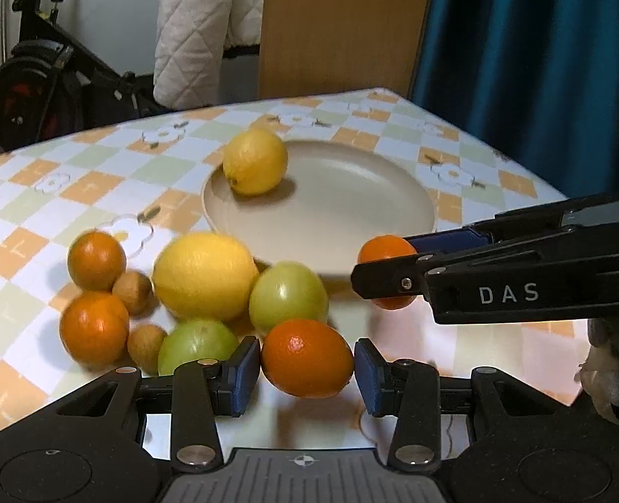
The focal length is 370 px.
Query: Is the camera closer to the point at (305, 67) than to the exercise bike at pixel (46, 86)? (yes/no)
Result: Yes.
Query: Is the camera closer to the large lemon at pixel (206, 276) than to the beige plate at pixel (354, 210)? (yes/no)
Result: Yes.
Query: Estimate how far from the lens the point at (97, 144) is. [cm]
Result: The depth is 40.0 centimetres.
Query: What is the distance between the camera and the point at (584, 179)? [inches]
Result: I'd estimate 19.0 inches.
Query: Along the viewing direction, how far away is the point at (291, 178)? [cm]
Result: It's roughly 35.5 centimetres from the lens.
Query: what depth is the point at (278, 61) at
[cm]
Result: That's 65.5 centimetres.
